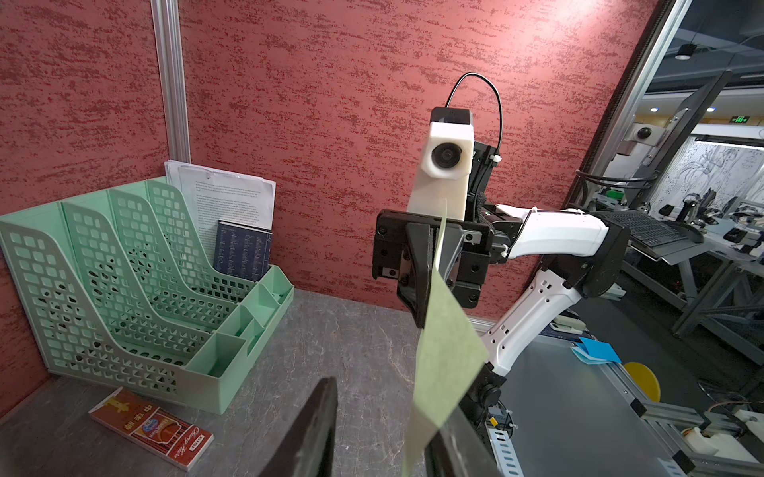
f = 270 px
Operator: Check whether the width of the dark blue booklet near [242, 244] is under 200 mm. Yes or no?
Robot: yes
